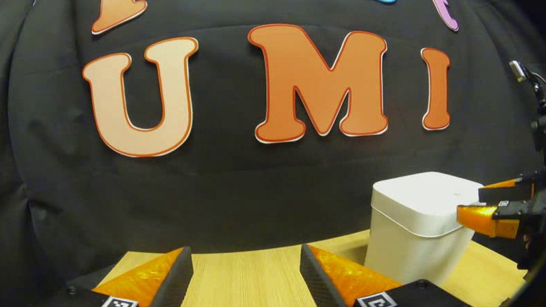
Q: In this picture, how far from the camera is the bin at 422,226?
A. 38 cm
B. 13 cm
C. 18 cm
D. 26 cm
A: D
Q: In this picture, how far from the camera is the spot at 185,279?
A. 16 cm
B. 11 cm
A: B
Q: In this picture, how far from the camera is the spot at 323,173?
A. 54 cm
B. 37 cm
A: A
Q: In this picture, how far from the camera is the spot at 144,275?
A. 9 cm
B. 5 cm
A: A
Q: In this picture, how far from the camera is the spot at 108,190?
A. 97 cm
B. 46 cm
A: B
